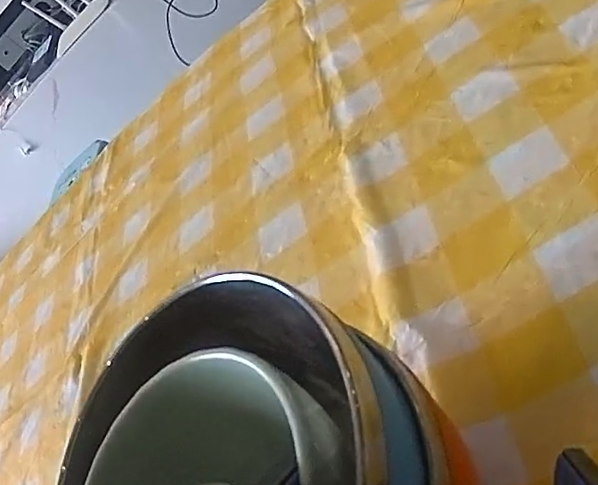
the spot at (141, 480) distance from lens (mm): 166
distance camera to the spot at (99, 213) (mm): 511
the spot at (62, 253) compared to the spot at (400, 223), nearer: spot at (400, 223)
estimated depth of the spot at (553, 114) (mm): 254
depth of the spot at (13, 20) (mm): 1607
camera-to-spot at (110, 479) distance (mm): 166
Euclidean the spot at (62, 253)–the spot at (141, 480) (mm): 395
